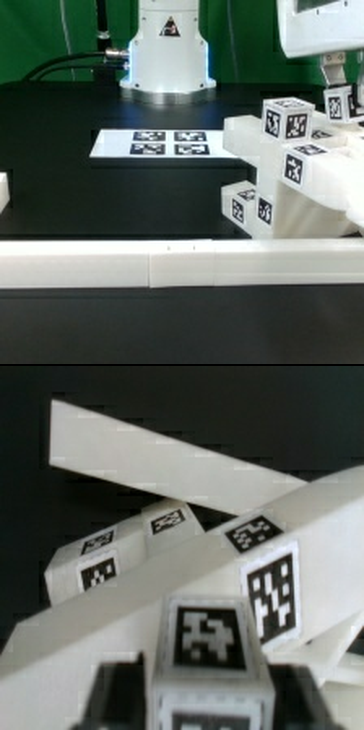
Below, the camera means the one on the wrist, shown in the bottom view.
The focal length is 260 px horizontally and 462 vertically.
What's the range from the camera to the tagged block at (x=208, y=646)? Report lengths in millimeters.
About 69 mm from the camera.

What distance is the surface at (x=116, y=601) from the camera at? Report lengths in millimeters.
107 mm or so.

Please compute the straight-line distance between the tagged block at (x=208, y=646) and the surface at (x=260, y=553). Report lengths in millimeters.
Roughly 48 mm.

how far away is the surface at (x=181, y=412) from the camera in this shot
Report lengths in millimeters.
183 mm.

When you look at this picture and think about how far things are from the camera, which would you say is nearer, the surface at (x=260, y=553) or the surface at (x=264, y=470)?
The surface at (x=260, y=553) is closer to the camera.

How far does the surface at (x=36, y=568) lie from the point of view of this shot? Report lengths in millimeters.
Depth: 180 mm.

